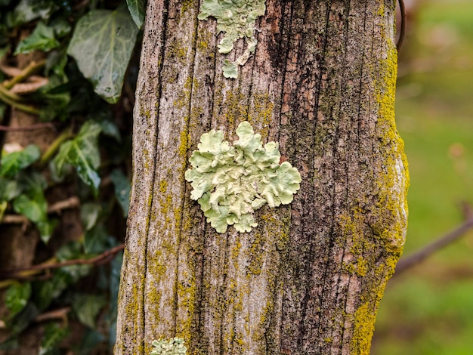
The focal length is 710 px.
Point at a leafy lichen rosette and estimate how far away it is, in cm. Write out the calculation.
Location: (239, 177)
Edges: (185, 177), (300, 177)
Span in pixels = 300 - 185 = 115 px
Actual span ≈ 5.2 cm
Depth = focal length * actual span / span in pixels = 710 * 5.2 / 115 = 32.1 cm
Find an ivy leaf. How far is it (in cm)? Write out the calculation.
Location: (104, 49)
Edges: (103, 98), (105, 10)
Span in pixels = sqrt((105 - 103)^2 + (98 - 10)^2) = 88 px
Actual span ≈ 4.8 cm
Depth = focal length * actual span / span in pixels = 710 * 4.8 / 88 = 38.7 cm
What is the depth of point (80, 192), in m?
0.443
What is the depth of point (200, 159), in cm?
32.1
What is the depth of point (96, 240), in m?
0.443
